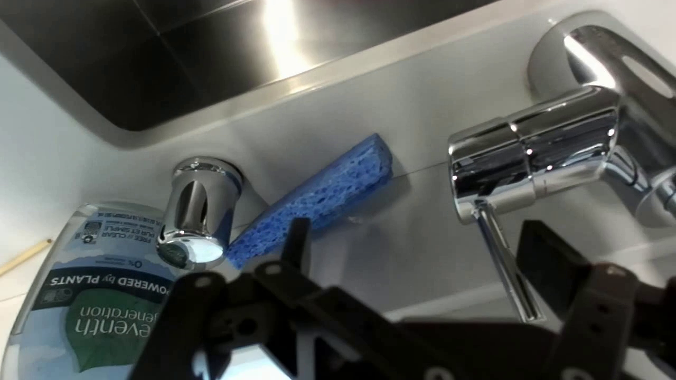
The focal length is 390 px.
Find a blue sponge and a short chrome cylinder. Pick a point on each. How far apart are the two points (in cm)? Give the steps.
Blue sponge: pixel (322, 190), depth ~ 20.6 cm
Short chrome cylinder: pixel (197, 211), depth ~ 23.3 cm
Gap in the image plane ~ 7.7 cm
Depth gap = 23.3 - 20.6 = 2.7 cm
Distance = sqrt(gap in the image plane**2 + depth gap**2) = sqrt(7.7**2 + 2.7**2) = 8.2 cm
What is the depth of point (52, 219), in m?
0.279
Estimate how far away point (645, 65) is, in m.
0.188
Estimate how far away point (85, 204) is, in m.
0.270
